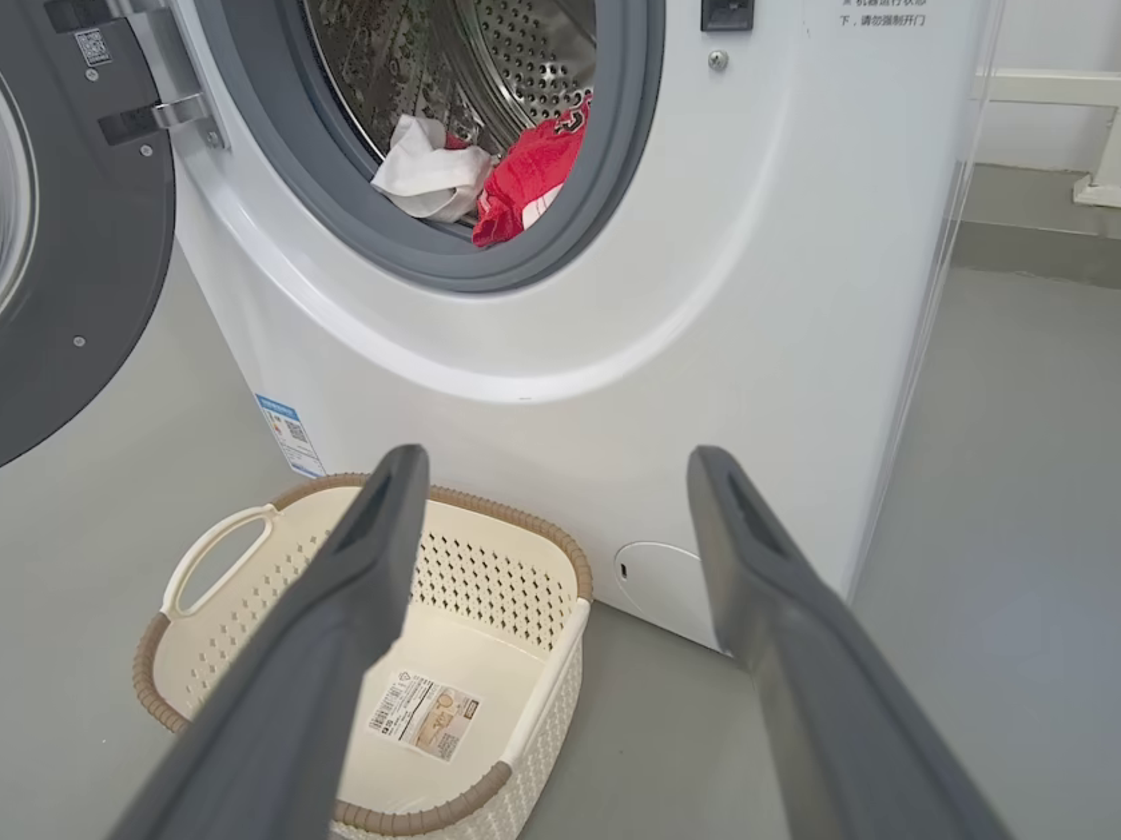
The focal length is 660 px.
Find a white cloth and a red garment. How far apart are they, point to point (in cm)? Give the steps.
White cloth: pixel (426, 176), depth: about 47.4 cm
Red garment: pixel (521, 187), depth: about 43.0 cm
Difference across the image: about 7.2 cm
Depth difference = 47.4 - 43.0 = 4.4 cm
Distance = sqrt(difference across the image^2 + depth difference^2) = sqrt(7.2^2 + 4.4^2) = 8.4 cm
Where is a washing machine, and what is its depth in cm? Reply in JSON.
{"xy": [35, 76], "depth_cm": 38.6}
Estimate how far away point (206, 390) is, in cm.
90.0
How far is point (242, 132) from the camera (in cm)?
46.4
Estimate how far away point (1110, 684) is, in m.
0.424
